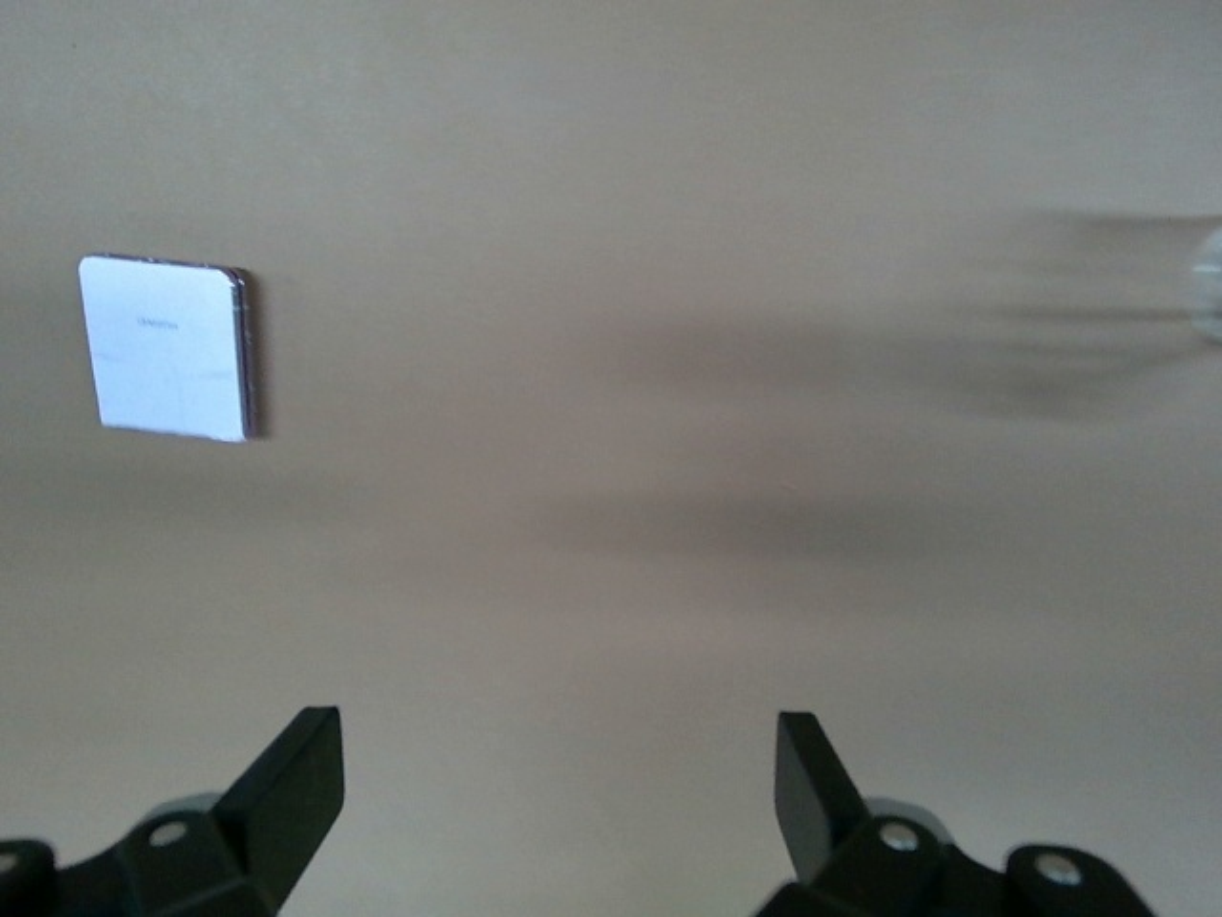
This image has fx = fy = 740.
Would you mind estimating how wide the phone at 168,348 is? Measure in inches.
Looks like 3.2 inches.
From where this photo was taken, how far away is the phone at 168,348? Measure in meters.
Close to 0.363 meters.
